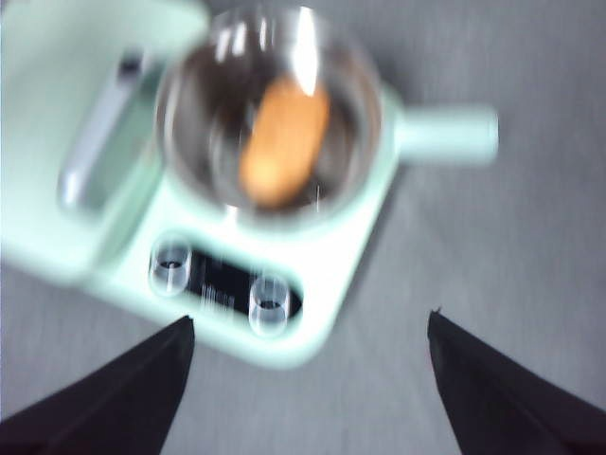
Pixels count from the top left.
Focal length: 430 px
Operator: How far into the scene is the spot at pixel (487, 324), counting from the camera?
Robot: 0.400 m or so.
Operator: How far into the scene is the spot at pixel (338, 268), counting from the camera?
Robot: 0.356 m or so.
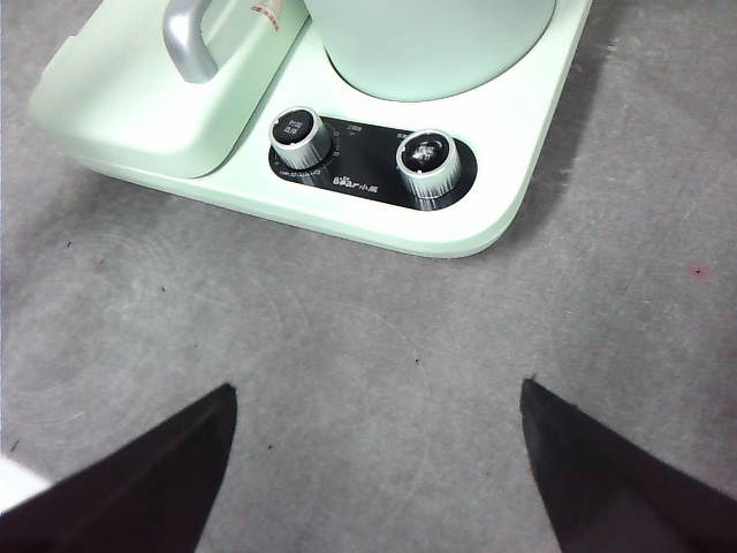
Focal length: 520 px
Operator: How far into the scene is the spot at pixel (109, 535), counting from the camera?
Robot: 0.075 m or so.
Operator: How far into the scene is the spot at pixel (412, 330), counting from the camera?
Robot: 0.319 m or so.
